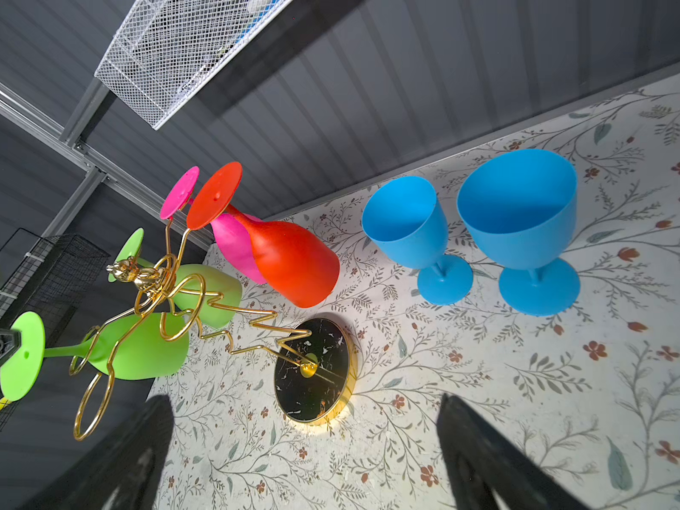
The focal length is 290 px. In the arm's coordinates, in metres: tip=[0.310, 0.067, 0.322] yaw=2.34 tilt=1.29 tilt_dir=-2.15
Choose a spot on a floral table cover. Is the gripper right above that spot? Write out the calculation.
Floral table cover: pixel (599, 385)
Going straight down, the gripper lands at: (492, 487)
Offset right in the picture ≈ 0.121 m
Offset up in the picture ≈ 0.064 m
Picture right, in the arm's axes = (cos(yaw), sin(yaw)) = (cos(2.34), sin(2.34)) = (-0.696, 0.718)
Picture up, in the arm's axes = (-sin(yaw), cos(yaw)) = (-0.718, -0.696)
Move = offset right * picture right + offset up * picture up = 0.121 * (-0.696, 0.718) + 0.064 * (-0.718, -0.696) = (-0.130, 0.042) m
New position = tip + move = (0.310, 0.067) + (-0.130, 0.042) = (0.180, 0.109) m
Distance to move = sqrt((-0.130)^2 + 0.042^2) = 0.137 m
Lined up (within 0.02 m)? 0.137 >= 0.02, so no
